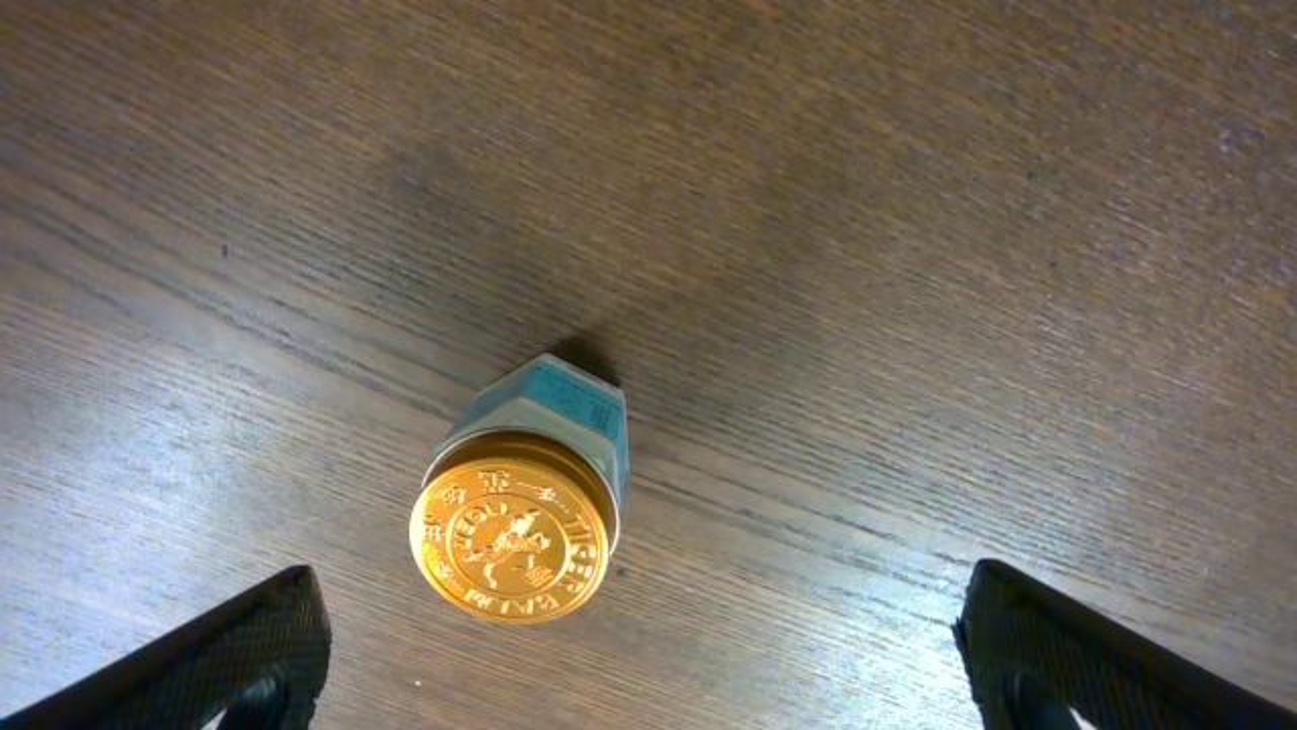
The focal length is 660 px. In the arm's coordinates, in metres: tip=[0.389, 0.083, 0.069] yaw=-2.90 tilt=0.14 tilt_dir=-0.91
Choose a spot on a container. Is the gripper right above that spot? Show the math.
Container: at (515, 518)
Going straight down, the gripper lands at: (664, 399)
Error right in the picture ≈ -0.026 m
Error up in the picture ≈ -0.004 m
Picture right, in the arm's axes = (cos(yaw), sin(yaw)) = (cos(-2.90), sin(-2.90)) = (-0.971, -0.239)
Picture up, in the arm's axes = (-sin(yaw), cos(yaw)) = (0.239, -0.971)
Move = error right × picture right + error up × picture up = -0.026 × (-0.971, -0.239) + (-0.004) × (0.239, -0.971) = (0.024, 0.010) m
Target = tip + move = (0.389, 0.083) + (0.024, 0.010) = (0.413, 0.093) m
Distance to move = √(0.024² + 0.010²) = 0.026 m
Lined up (within 0.02 m)? 0.026 ≥ 0.02, so no
